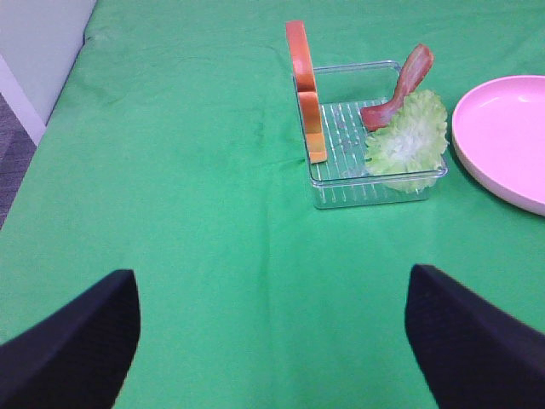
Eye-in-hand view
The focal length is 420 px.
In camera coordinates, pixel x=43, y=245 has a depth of 43.1 cm.
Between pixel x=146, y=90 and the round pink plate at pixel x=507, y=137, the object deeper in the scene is pixel x=146, y=90.
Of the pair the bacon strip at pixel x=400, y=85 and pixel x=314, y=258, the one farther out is the bacon strip at pixel x=400, y=85.
